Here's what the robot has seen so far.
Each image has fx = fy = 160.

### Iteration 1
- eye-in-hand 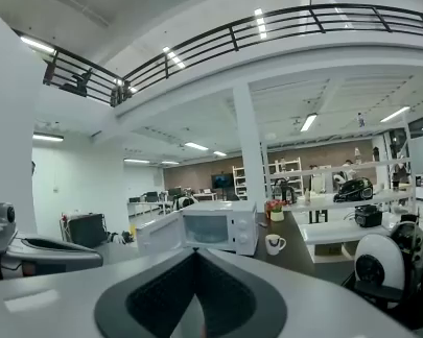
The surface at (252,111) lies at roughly 5.8 feet from the camera.
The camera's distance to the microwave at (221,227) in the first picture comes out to 2.8 feet.

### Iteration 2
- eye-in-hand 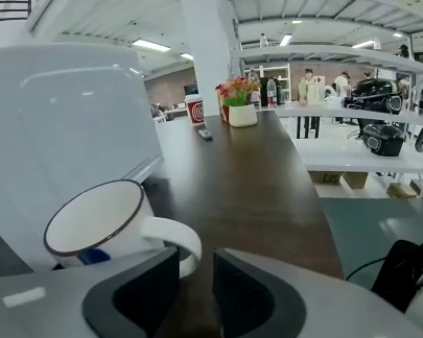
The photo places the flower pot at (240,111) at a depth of 1.8 feet.

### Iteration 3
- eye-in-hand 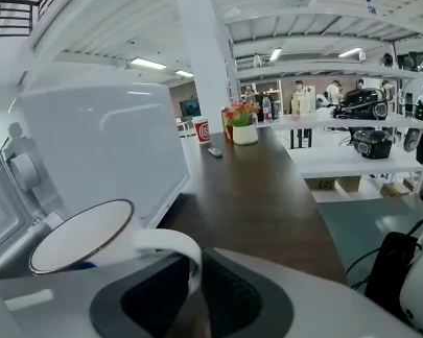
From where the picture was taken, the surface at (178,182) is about 1.1 feet away.
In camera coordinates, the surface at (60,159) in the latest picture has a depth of 0.4 feet.
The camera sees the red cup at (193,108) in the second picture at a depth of 2.3 feet.
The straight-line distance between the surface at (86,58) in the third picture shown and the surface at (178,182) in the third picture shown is 11.4 feet.
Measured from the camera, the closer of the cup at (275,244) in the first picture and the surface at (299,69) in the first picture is the cup at (275,244) in the first picture.
